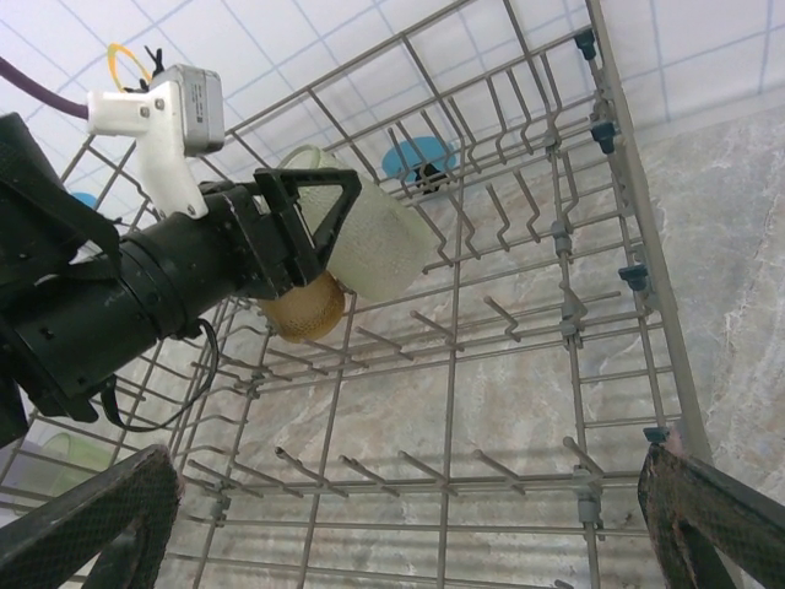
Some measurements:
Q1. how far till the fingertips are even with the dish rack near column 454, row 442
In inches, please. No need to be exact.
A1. 8 in

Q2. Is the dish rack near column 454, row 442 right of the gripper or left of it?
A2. right

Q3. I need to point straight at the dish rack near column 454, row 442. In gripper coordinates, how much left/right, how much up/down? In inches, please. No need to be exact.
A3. 2 in right; 7 in down

